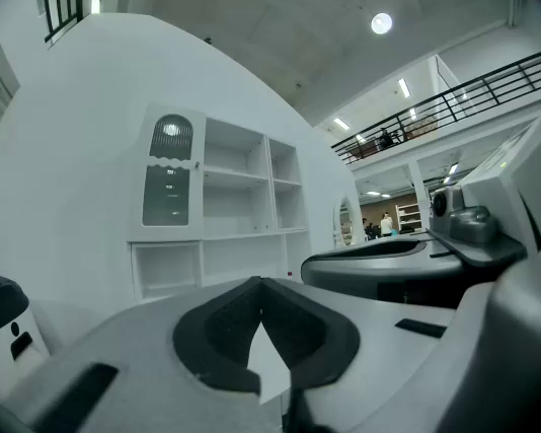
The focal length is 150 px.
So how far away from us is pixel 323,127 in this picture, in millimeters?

5019

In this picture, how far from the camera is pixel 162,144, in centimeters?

53

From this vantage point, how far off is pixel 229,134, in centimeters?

86

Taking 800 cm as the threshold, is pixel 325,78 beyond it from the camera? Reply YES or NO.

NO

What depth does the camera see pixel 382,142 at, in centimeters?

365

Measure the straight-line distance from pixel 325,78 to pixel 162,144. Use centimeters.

540

